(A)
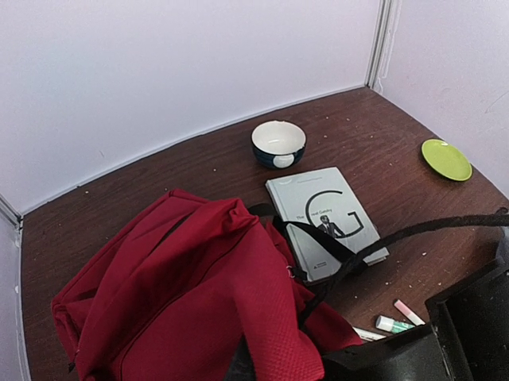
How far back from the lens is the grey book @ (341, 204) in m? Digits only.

0.473

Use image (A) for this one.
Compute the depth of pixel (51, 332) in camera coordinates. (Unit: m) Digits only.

0.328

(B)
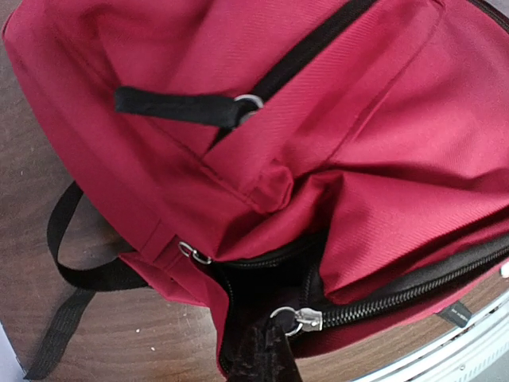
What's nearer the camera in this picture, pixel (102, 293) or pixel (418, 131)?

pixel (418, 131)

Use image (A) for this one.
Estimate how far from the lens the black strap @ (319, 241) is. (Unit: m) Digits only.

0.425

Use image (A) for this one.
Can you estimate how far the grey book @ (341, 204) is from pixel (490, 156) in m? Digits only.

0.530

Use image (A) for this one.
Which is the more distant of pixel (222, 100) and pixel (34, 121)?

pixel (222, 100)

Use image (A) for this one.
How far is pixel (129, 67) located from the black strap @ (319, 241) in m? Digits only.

0.497

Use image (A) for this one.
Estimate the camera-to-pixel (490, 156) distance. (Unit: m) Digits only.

0.563

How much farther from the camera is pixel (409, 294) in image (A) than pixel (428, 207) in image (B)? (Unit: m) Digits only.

0.288

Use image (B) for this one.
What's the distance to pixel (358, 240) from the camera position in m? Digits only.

0.091

